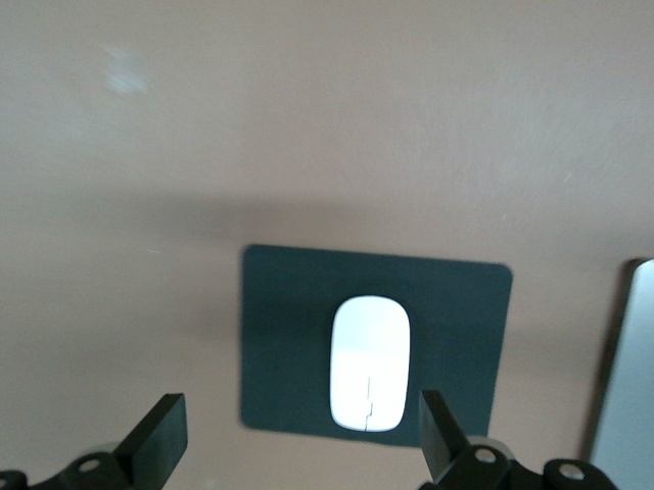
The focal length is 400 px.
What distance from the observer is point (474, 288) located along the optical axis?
0.292 metres

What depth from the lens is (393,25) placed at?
0.258 meters

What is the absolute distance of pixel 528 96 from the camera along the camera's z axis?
0.854 ft

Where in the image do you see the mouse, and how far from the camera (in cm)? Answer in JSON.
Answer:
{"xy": [370, 378], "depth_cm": 30.7}

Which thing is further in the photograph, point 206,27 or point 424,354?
point 424,354

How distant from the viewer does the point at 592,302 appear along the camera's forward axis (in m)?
0.286

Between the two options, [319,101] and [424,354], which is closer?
[319,101]

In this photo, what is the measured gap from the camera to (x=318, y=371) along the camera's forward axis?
31.9 cm

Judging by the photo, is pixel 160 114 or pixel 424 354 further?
pixel 424 354

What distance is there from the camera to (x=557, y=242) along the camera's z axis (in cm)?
27.9

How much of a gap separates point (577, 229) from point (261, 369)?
0.260 metres

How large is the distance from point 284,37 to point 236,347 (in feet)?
0.768

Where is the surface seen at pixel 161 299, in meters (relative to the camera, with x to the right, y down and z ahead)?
(-0.135, 0.040, 0.317)

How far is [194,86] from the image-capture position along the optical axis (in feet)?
0.913

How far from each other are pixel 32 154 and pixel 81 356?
169mm

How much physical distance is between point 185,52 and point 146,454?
0.843 ft

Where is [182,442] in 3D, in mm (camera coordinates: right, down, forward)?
(-55, 72, 146)

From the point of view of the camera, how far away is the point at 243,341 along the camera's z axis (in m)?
0.319
